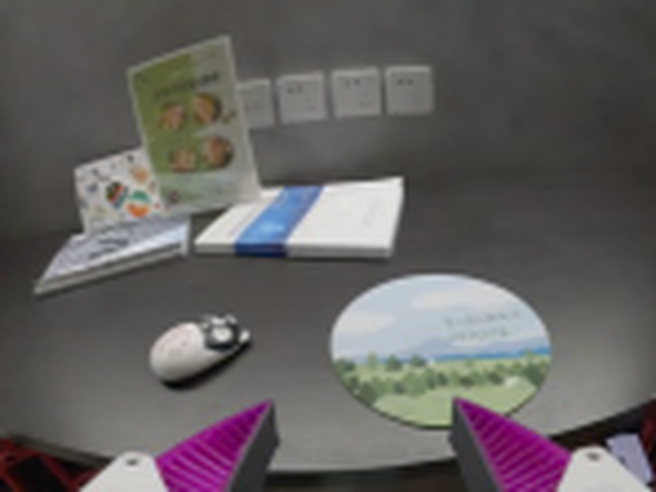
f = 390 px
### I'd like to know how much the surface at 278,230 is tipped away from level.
2 degrees

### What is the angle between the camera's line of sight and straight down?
64 degrees

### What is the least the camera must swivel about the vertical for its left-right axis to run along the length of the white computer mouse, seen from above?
39 degrees

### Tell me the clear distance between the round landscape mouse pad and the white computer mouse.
0.085 m

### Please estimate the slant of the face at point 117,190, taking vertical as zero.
17 degrees

